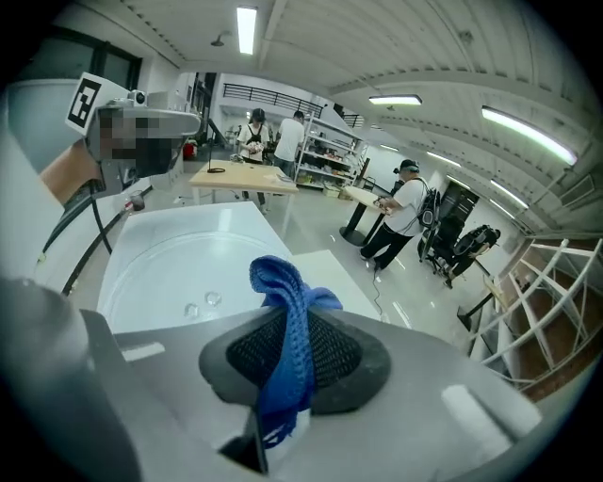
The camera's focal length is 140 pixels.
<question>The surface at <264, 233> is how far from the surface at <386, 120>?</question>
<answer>about 509 centimeters</answer>
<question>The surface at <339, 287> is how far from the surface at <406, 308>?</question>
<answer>about 168 centimeters</answer>
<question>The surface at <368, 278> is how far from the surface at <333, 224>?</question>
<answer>about 120 centimeters</answer>
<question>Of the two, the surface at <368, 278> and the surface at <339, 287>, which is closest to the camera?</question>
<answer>the surface at <339, 287></answer>
